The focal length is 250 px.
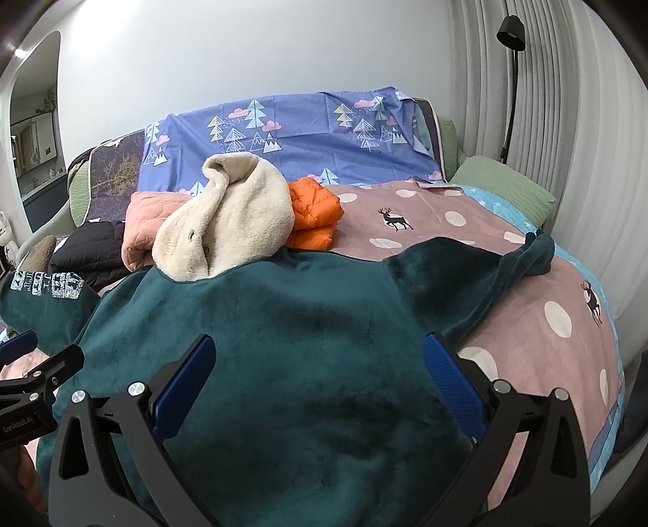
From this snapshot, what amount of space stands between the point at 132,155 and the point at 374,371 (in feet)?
4.67

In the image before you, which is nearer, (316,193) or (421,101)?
(316,193)

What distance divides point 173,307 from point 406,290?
309 mm

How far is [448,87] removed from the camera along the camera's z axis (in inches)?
43.42

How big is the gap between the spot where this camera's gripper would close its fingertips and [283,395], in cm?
13.0

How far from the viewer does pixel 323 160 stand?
1.03 metres

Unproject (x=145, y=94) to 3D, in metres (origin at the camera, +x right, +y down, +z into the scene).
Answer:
(-0.972, -0.946, 0.878)

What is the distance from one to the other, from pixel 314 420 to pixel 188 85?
1.46 metres

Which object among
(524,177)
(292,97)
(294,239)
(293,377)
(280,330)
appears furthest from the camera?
(292,97)

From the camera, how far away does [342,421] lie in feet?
0.63

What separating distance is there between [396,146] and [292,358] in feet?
3.53

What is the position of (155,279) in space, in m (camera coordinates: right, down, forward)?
(-0.263, 0.023, 0.334)

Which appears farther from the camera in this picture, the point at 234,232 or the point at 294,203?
the point at 294,203

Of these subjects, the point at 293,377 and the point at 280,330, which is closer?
the point at 293,377

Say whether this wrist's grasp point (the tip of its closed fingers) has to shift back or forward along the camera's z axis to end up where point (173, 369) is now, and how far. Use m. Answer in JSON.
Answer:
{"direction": "back", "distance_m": 0.053}

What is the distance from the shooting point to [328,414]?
0.20 meters

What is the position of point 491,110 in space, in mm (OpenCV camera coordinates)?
(870, -788, 866)

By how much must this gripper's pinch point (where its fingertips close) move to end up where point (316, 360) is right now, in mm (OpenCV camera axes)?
(-6, 61, 116)

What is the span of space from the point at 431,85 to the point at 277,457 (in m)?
1.69

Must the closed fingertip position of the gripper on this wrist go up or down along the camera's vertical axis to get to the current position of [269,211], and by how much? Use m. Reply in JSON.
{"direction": "up", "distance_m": 0.119}

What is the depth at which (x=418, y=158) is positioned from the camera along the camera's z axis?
103.8 centimetres

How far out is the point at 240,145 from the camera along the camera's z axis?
0.99 metres

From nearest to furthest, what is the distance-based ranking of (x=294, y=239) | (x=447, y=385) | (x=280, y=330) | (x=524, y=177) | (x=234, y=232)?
(x=447, y=385) → (x=280, y=330) → (x=234, y=232) → (x=294, y=239) → (x=524, y=177)

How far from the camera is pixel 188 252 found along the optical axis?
325 millimetres

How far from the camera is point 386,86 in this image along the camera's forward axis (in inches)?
39.67

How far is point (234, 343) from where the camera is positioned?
0.869ft

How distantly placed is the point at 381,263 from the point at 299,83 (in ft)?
3.73
